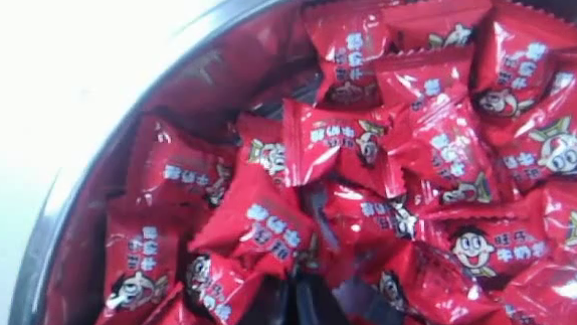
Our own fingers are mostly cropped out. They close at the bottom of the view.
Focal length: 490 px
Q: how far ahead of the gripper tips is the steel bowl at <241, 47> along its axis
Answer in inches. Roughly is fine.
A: Something like 2 in.
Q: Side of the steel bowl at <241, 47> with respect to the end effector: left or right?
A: From what I can see, left.
